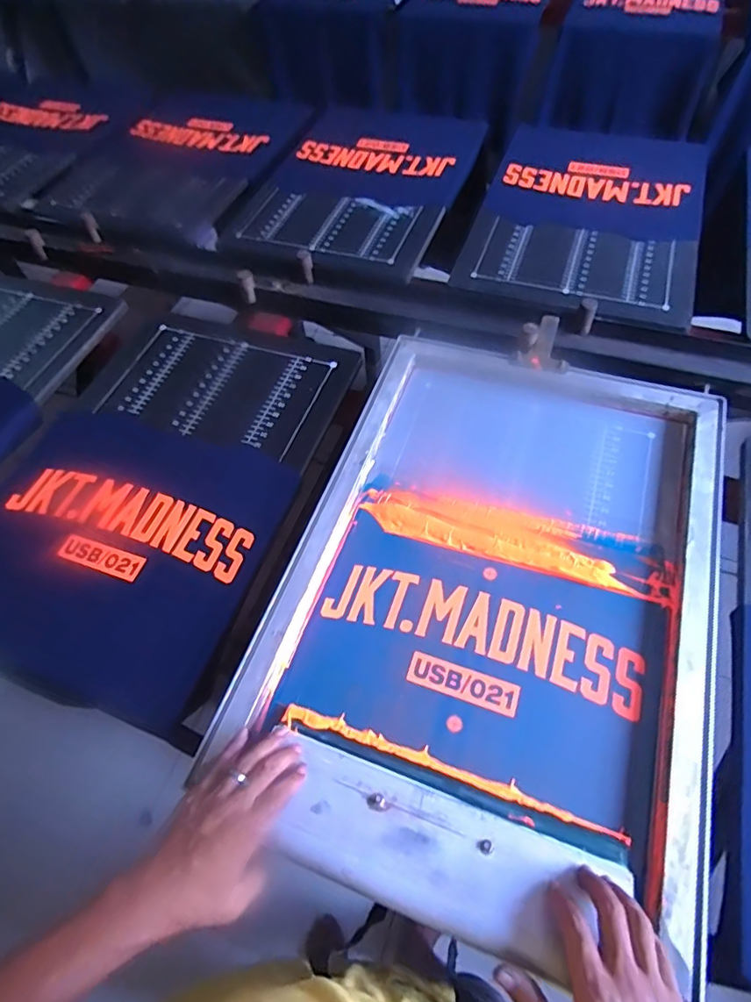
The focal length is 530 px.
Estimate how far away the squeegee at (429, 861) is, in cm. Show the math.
Endpoints: (302, 754), (632, 891)
True size ≈ 32.0 cm
Apparent size = √((632 − 302)² + (891 − 754)²) = 357 px
Depth = focal length × true size ÷ apparent size = 530 × 32.0 ÷ 357 = 47.5 cm
